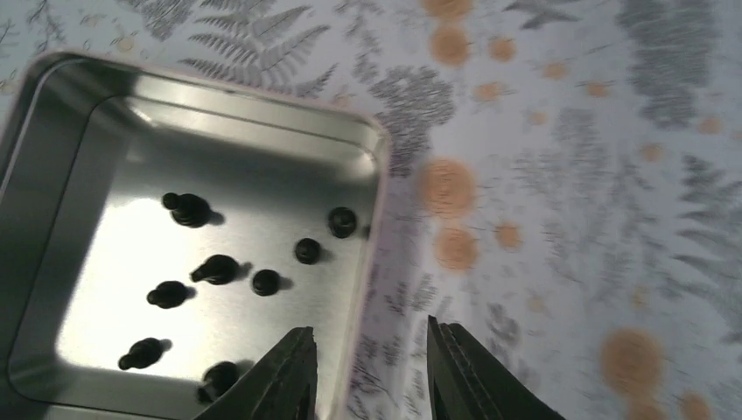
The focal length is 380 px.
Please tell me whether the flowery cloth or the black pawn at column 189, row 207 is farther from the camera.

The flowery cloth.

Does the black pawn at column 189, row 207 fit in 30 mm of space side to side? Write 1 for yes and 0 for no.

1

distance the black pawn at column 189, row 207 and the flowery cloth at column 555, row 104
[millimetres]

Approximately 258 mm.

